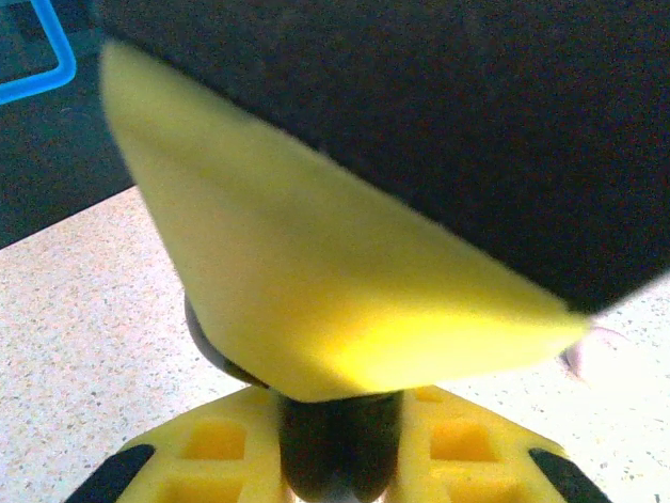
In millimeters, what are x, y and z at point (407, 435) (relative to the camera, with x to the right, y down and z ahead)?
(11, 28, 63)

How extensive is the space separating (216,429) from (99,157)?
0.543 m

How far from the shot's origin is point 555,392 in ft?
0.974

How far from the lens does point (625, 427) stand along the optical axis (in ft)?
0.903

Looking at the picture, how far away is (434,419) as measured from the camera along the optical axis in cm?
6.8

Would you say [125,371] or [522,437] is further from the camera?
[125,371]

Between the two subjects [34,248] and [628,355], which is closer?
[628,355]

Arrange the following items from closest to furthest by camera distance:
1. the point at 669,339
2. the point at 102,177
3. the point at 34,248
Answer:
the point at 669,339 → the point at 34,248 → the point at 102,177

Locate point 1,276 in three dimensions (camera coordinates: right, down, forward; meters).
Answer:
(-0.352, 0.026, 0.433)

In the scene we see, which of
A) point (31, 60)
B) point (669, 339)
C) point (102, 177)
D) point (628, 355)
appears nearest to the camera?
point (628, 355)

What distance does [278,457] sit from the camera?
0.191ft

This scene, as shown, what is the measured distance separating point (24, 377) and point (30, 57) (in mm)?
324

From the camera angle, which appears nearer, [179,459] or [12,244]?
[179,459]

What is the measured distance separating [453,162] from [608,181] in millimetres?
10

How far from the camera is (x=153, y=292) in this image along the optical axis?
15.80 inches

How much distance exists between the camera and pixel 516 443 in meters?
0.061

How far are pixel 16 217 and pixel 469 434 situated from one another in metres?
0.562

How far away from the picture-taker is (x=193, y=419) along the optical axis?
2.67 inches

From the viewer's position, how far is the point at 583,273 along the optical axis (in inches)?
1.12

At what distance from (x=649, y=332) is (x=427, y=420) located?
356 mm

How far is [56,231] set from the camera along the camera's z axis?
488mm

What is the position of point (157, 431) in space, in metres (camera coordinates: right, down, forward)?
(-0.028, 0.028, 0.065)

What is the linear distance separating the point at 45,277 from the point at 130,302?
0.116 m
